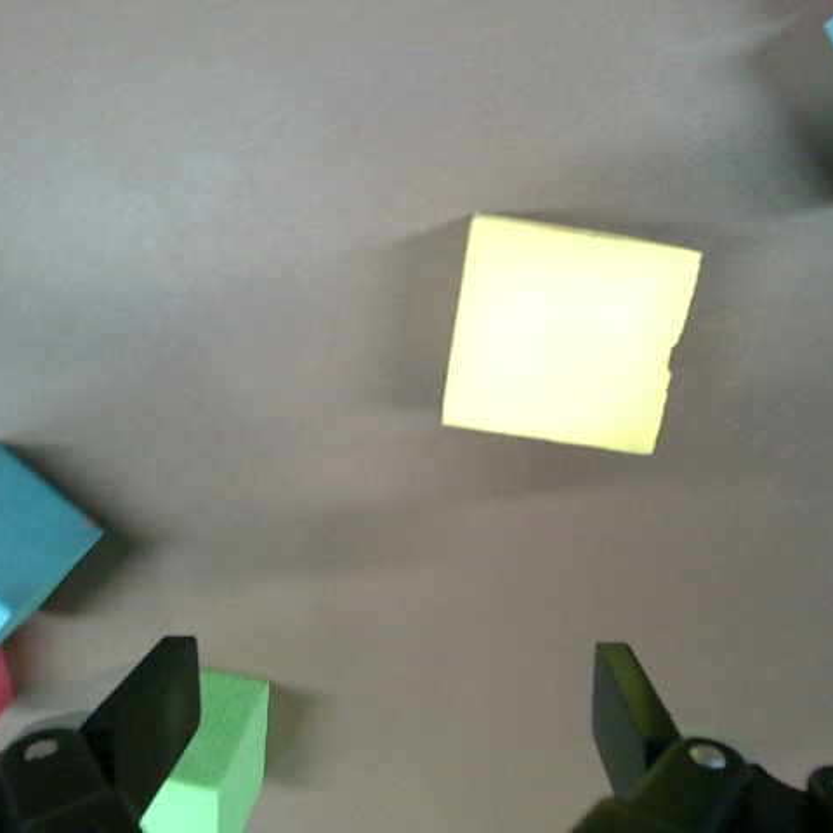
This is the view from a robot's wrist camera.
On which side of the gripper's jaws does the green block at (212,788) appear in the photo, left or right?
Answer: left
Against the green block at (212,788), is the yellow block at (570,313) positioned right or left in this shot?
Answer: right
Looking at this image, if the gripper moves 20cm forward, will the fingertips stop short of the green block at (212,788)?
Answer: no
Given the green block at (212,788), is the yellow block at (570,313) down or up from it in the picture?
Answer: up
